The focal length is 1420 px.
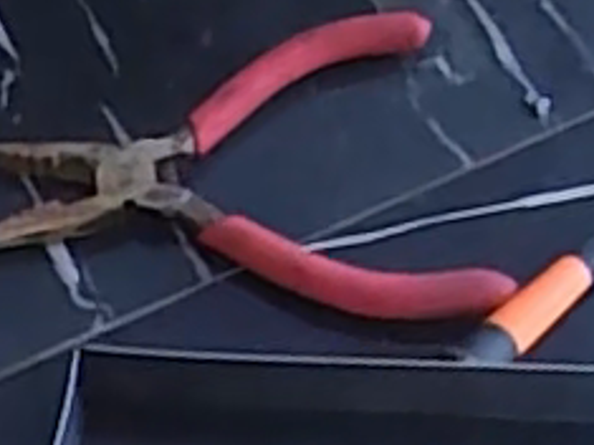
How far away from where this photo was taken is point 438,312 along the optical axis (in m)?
0.37

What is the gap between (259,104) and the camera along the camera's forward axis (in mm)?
409

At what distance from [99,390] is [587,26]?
0.19 metres

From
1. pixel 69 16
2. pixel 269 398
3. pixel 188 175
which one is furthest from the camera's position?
pixel 69 16

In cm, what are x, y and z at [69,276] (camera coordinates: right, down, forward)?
(-6.1, 1.4, 37.8)

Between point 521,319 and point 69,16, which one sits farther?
point 69,16

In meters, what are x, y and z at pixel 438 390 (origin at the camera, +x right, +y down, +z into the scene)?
(0.034, 0.041, 0.349)

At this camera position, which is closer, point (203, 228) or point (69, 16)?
point (203, 228)

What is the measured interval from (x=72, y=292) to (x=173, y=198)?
0.04 m

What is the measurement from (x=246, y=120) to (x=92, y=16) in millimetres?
62

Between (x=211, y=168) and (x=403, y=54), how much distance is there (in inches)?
2.80

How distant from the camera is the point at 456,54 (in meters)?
0.43

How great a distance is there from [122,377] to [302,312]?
0.175 feet

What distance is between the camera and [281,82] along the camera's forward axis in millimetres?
410

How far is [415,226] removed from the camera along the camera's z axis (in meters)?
0.39

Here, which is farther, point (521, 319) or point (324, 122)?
point (324, 122)

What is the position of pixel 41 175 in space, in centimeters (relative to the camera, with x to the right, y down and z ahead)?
(-7.0, -1.3, 38.8)

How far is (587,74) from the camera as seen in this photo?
16.75 inches

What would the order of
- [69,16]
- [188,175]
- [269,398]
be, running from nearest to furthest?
1. [269,398]
2. [188,175]
3. [69,16]

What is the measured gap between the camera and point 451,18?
43.6cm

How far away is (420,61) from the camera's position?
1.392 feet

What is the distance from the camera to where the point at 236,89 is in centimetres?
40.1

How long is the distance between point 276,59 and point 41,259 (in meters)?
0.09
